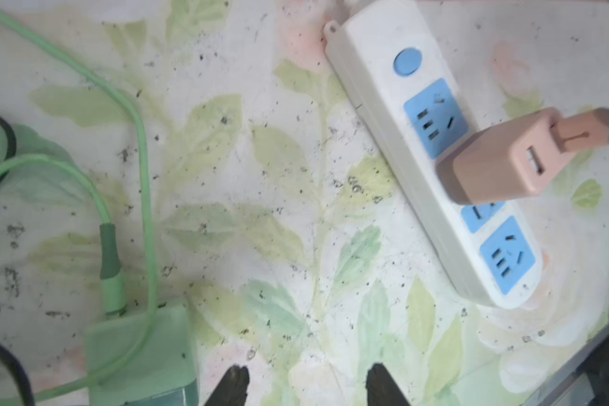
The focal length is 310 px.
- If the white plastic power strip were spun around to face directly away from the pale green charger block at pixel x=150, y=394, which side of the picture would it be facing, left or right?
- right
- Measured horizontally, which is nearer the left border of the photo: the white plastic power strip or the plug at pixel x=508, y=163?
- the white plastic power strip
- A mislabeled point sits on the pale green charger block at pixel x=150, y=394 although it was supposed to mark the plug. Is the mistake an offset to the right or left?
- left
